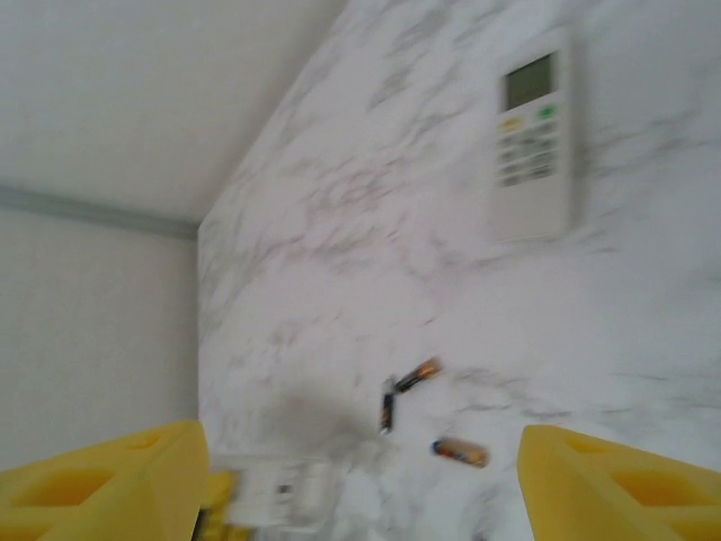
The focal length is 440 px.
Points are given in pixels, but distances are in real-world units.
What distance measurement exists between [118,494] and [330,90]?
1.729 feet

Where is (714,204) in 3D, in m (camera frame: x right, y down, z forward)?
(0.168, -0.033, 0.208)

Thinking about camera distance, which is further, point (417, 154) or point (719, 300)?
point (417, 154)

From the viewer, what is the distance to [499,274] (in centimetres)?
30.1

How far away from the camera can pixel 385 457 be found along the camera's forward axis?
36.8 centimetres

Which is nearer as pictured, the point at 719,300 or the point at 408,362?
the point at 719,300

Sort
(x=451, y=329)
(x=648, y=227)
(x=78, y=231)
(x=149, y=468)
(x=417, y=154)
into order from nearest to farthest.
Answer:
(x=149, y=468), (x=648, y=227), (x=451, y=329), (x=417, y=154), (x=78, y=231)

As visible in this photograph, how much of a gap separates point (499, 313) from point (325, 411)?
0.753 ft

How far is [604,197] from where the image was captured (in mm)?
250

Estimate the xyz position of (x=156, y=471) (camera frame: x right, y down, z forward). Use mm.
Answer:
(-34, 33, 73)

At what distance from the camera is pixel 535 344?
27.3cm

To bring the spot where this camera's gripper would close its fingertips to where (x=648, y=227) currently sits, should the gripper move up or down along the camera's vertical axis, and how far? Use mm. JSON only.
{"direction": "up", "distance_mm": 61}

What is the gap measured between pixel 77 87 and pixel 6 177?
0.901 feet

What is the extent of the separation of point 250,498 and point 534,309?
0.854 ft

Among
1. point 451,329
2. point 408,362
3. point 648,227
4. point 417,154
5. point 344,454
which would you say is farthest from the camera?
point 344,454

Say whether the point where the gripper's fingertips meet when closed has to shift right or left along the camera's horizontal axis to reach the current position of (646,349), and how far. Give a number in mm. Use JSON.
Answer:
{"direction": "right", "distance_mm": 145}

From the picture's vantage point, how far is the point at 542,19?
299 mm

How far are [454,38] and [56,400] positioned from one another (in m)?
0.765

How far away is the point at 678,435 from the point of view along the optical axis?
0.681 ft

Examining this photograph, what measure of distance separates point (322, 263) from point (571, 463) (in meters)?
0.427

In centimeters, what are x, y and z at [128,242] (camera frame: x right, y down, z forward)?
(-45.7, -6.2, 87.2)

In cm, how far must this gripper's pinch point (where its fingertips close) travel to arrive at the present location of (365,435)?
31.8

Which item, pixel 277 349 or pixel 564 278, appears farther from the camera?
pixel 277 349

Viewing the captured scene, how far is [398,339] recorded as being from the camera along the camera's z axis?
374 mm

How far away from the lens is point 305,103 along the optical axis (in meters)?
0.580

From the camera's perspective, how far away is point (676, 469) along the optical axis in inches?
2.73

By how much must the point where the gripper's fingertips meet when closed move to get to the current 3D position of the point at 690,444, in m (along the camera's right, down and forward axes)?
(0.152, 0.043, 0.111)
